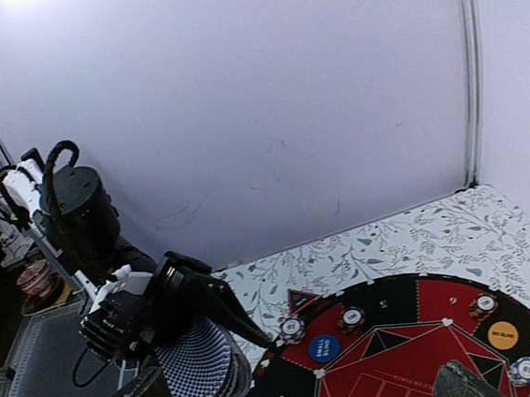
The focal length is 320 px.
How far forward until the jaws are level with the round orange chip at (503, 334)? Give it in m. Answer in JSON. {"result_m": 0.215}
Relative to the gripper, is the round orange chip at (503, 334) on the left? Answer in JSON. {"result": false}
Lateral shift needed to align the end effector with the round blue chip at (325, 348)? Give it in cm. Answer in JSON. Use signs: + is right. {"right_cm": 4.0}
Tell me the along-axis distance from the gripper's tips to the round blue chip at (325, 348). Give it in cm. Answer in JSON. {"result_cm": 26.9}
